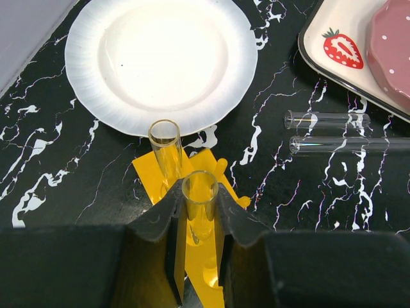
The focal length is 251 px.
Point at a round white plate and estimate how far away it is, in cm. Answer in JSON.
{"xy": [160, 61], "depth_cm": 30.1}
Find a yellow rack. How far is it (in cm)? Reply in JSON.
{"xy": [203, 257], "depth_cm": 16.8}
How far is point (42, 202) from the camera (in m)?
0.26
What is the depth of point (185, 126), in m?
0.25
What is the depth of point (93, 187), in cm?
26.7
